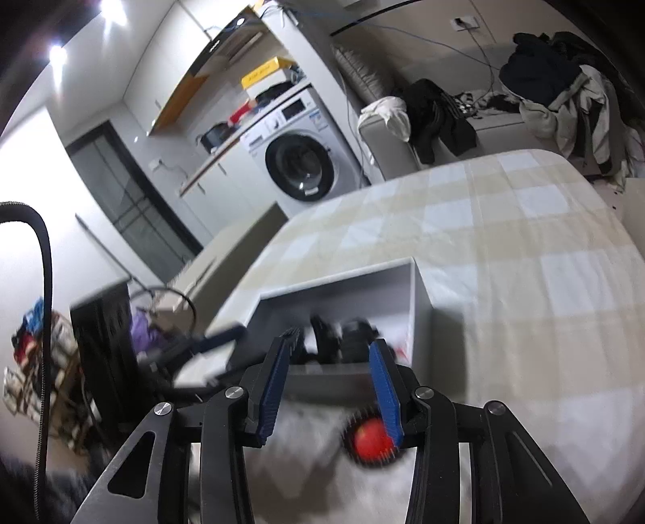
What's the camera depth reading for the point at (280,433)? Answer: 0.21 metres
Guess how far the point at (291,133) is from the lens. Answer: 1.20 metres
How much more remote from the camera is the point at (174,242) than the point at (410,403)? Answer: 2.03 metres
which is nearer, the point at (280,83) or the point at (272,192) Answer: The point at (280,83)
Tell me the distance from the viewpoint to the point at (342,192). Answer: 1.40 metres
